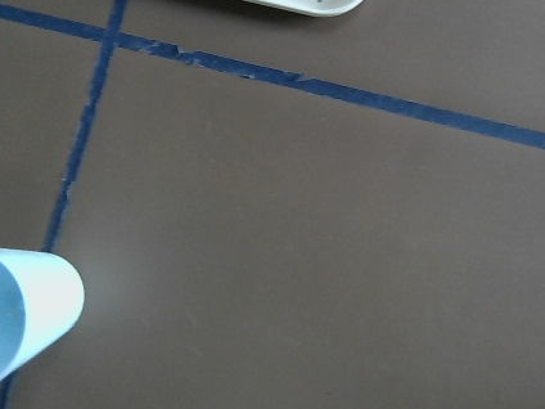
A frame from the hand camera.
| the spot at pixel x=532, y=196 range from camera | 0.359m. |
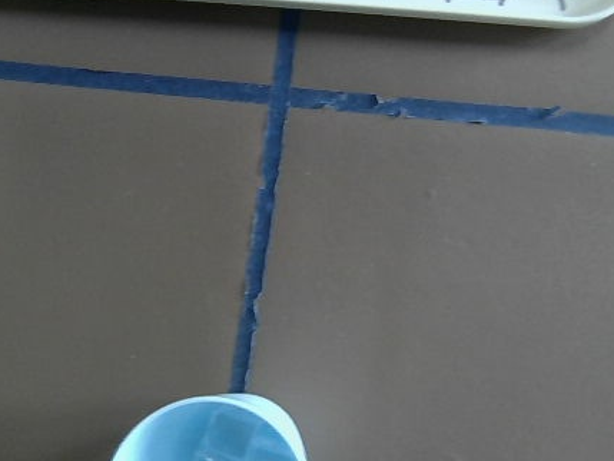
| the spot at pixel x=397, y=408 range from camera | 0.313m. |
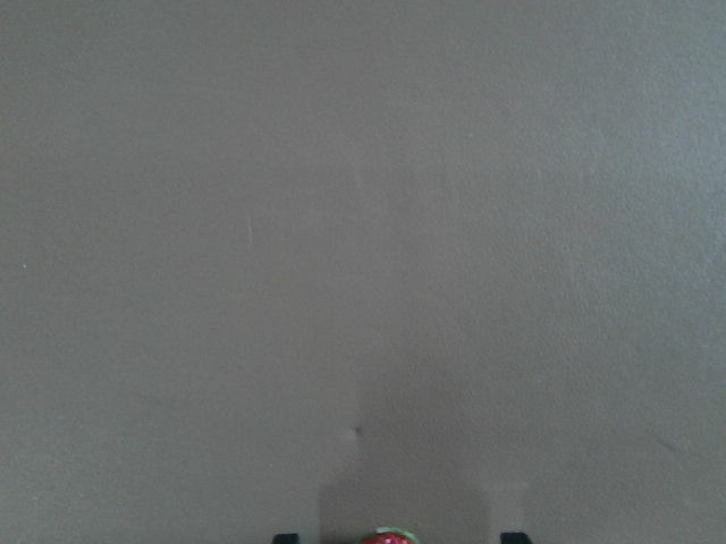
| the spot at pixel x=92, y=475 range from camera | 0.159m. |
